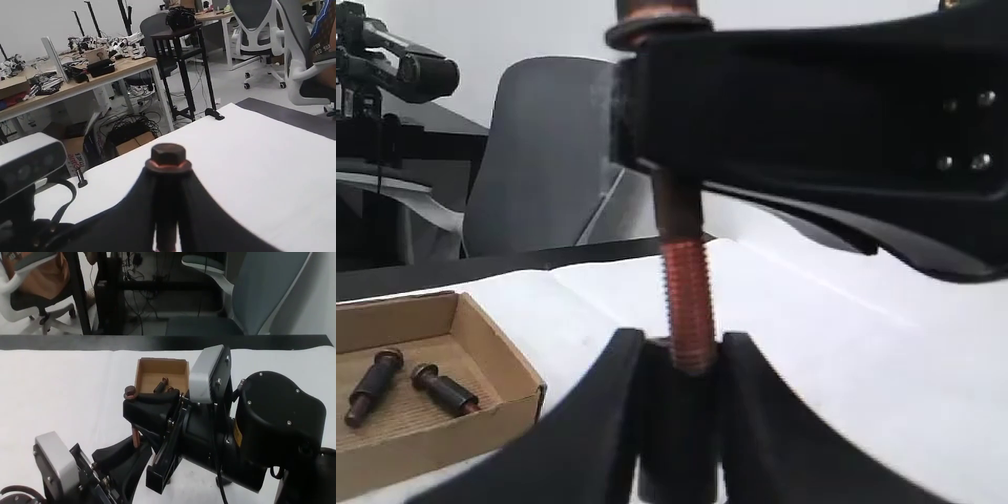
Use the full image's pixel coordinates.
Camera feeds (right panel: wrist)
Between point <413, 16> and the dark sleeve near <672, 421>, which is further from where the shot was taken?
point <413, 16>
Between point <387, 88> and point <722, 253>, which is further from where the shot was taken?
point <387, 88>
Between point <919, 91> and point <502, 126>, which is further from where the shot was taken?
point <502, 126>
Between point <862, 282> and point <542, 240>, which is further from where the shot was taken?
point <542, 240>
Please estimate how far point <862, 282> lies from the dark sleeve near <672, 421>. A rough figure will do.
about 739 mm
